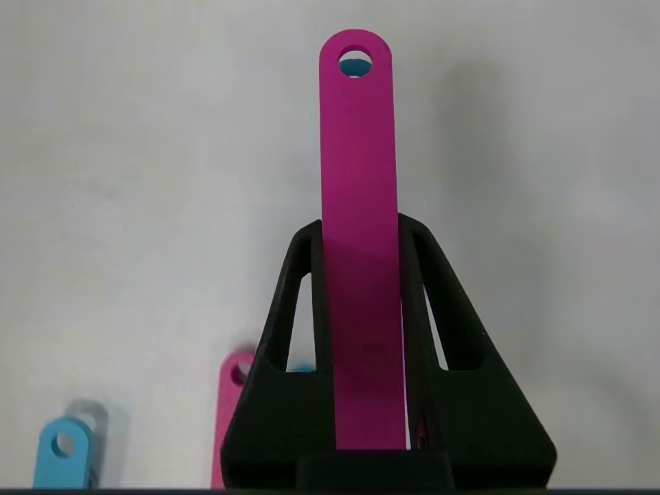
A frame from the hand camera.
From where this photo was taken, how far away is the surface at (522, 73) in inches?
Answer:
6.8
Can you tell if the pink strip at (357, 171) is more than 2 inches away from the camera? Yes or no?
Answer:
yes
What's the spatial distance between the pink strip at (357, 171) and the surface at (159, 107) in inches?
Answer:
4.2
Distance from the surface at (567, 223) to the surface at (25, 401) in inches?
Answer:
9.0
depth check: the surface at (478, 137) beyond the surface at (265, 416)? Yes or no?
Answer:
yes
